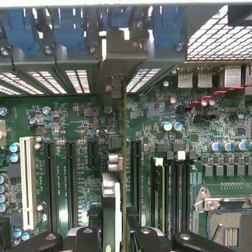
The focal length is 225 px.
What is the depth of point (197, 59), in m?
0.17
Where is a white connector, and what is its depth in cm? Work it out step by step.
Position in the image: (28, 174)
Edges: (26, 137), (30, 229)
Size in pixels = sqrt((30 - 26)^2 + (229 - 137)^2) = 92 px
Actual size: about 8.5 cm
Distance = focal length * actual size / size in pixels = 225 * 8.5 / 92 = 20.8 cm
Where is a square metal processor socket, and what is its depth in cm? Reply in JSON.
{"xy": [228, 220], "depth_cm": 22.0}
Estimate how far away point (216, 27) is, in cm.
11.8
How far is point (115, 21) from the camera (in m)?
0.10
